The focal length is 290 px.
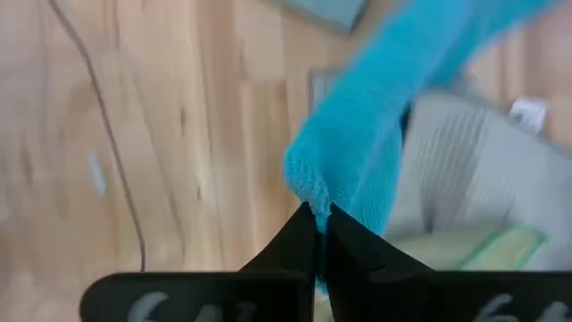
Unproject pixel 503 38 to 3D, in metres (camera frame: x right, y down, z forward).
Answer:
(0.213, -0.123, 0.283)

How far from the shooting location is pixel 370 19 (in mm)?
279

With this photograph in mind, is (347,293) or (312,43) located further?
(312,43)

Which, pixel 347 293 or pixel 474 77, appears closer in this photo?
pixel 347 293

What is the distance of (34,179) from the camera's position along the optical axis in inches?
11.00

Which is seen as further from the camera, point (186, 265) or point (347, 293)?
point (186, 265)

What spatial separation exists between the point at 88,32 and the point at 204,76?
0.118 m

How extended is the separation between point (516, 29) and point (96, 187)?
17.35 inches

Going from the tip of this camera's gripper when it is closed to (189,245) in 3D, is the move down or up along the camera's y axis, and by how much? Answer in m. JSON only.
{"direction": "down", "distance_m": 0.062}

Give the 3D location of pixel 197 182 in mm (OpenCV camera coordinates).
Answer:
(-90, 19, 282)

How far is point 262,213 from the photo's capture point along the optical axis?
0.935 feet

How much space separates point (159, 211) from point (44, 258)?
12.4 centimetres

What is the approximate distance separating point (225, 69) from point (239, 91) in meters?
0.025

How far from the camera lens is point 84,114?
0.911 feet

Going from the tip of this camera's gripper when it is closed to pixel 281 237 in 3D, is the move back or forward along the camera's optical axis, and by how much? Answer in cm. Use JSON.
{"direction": "back", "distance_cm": 3.6}

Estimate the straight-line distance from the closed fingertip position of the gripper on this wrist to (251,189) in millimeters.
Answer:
180

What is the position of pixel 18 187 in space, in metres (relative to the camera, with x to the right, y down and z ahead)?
(-0.264, 0.023, 0.279)

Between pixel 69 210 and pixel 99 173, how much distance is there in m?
0.048

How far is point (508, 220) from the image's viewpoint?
27.8 centimetres

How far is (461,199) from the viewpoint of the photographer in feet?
0.911

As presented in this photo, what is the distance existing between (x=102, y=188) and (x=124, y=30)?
6.05 inches

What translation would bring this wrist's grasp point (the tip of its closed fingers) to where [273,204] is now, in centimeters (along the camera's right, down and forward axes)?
(-2.6, 2.1, 17.5)

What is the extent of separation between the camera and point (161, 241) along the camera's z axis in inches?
11.19

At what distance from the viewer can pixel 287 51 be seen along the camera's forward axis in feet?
0.915

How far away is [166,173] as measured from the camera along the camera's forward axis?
281 mm
